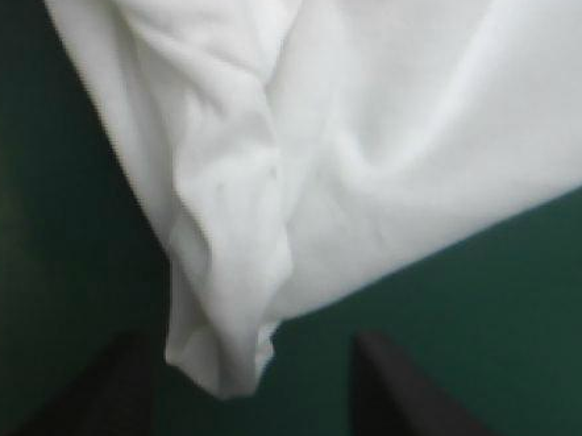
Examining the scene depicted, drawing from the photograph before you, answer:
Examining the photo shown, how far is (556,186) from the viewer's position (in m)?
0.130

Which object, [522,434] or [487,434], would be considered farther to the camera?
[522,434]

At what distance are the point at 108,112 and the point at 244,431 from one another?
9.1 cm

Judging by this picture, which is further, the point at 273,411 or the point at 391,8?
the point at 273,411

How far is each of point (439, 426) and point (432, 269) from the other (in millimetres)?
83

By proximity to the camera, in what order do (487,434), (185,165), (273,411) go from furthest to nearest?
(273,411), (185,165), (487,434)

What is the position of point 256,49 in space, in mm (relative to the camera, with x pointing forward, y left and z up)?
(117, 6, 30)

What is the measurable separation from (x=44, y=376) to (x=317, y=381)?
0.068 m

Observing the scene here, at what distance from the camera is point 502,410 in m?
0.182

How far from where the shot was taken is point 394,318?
0.552ft

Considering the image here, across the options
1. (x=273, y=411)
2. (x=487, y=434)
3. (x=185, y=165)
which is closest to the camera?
(x=487, y=434)

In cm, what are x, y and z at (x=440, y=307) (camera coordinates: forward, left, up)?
(16.9, -3.8, -2.3)

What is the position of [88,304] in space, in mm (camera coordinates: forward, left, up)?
(153, 48, -21)

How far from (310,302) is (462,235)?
3.4cm

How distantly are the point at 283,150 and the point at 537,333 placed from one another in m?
0.095

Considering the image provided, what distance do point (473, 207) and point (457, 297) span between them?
0.150ft

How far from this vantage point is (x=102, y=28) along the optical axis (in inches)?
4.86

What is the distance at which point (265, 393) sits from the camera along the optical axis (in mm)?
168

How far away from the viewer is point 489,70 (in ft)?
0.432

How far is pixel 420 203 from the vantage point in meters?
0.130

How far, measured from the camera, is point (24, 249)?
14.6 centimetres

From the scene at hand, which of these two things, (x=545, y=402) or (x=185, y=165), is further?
(x=545, y=402)

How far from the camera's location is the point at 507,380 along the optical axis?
0.180m
